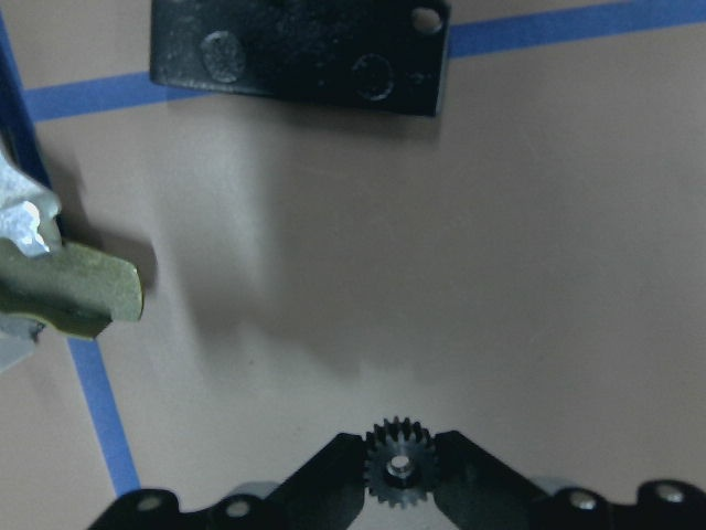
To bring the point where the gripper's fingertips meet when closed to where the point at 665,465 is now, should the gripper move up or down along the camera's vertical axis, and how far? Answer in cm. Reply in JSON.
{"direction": "down", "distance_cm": 2.5}

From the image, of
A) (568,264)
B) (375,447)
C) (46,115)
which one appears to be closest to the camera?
(375,447)

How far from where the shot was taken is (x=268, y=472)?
0.198m

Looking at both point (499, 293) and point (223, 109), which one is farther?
point (499, 293)

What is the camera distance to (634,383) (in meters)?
0.202

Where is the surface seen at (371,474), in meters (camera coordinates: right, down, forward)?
(0.004, 0.053, 0.131)

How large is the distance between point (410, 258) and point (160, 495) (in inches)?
4.42

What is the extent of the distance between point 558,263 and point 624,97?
2.38 inches

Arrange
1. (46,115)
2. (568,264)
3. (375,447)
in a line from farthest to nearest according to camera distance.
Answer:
(568,264), (46,115), (375,447)

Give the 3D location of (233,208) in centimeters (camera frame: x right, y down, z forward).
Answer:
(-4.1, -2.0, 17.3)

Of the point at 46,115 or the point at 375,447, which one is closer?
the point at 375,447

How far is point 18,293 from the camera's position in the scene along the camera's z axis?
0.514 feet

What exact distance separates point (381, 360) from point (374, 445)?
2.14 inches

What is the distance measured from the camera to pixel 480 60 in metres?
0.168

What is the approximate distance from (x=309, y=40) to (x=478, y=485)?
12.9cm

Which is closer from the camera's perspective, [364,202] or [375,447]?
[375,447]

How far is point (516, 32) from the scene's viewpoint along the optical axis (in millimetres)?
167

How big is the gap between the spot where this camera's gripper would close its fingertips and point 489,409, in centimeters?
5.5

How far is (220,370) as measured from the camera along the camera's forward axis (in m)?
0.186

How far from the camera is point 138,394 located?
7.32 inches

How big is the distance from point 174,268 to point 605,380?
167mm

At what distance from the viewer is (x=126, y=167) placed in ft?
0.548

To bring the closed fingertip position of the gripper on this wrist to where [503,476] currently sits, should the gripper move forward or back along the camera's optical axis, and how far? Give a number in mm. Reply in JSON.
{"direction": "back", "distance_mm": 51}

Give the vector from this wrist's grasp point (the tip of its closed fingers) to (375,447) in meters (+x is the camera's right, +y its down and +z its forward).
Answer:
(-0.007, -0.009, -0.023)

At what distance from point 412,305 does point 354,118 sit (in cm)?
6.9

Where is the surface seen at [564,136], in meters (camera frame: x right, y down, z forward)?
(0.072, -0.045, 0.176)

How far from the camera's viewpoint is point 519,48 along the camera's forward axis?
0.168 m
